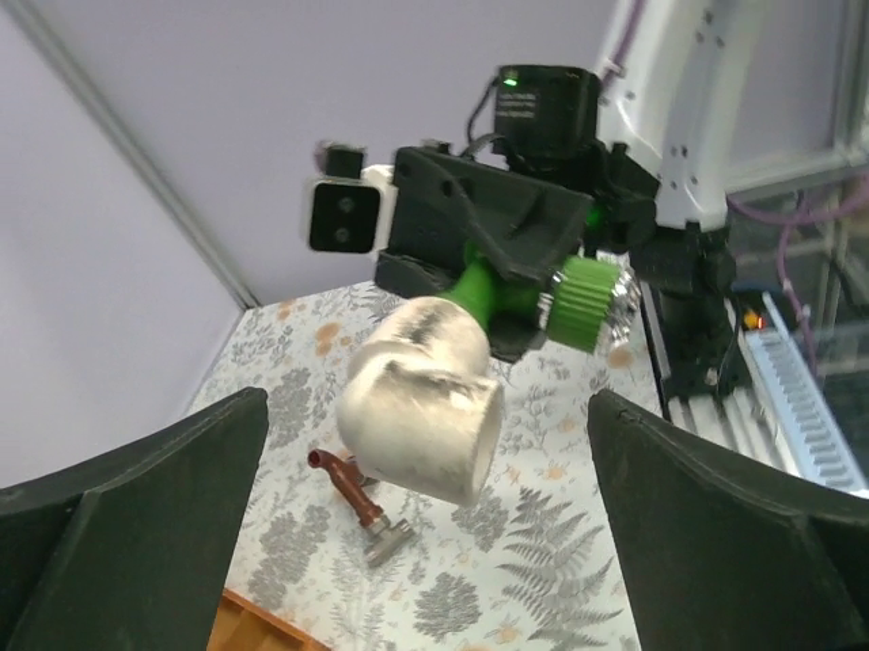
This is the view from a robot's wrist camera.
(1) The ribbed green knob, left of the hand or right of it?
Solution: right
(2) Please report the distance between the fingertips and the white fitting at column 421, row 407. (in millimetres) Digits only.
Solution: 22
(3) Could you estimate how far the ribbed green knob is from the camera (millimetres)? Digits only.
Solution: 203
